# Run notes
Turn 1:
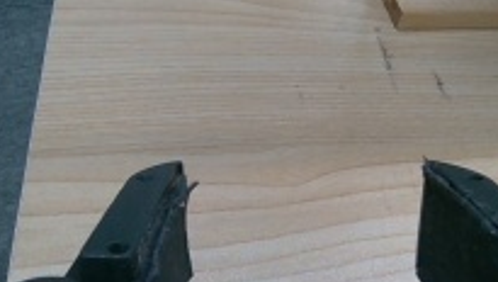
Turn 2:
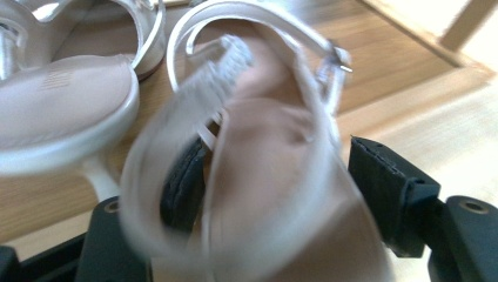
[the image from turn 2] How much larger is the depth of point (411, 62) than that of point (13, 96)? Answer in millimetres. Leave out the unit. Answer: 141
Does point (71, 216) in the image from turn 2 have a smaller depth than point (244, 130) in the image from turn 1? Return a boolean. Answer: true
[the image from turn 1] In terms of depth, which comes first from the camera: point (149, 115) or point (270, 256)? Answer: point (270, 256)
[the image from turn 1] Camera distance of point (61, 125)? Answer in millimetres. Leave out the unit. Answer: 198
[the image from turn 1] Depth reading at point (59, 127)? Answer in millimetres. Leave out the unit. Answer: 197
